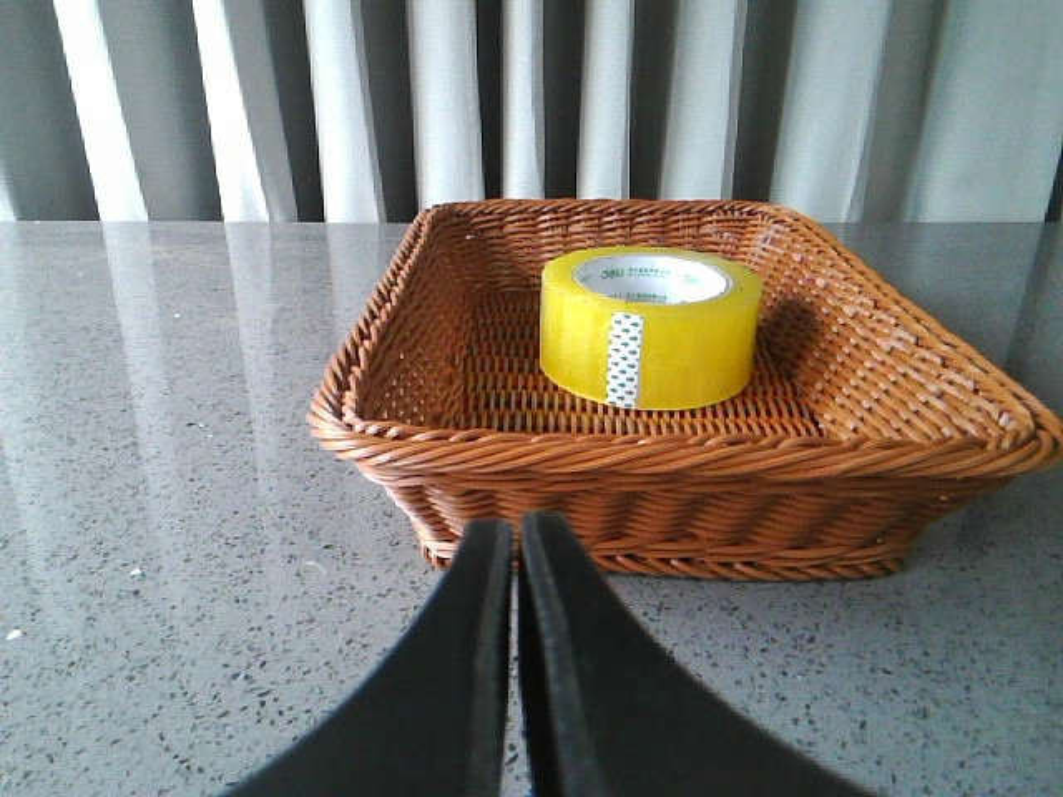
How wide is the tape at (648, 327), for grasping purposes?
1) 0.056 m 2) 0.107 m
2)
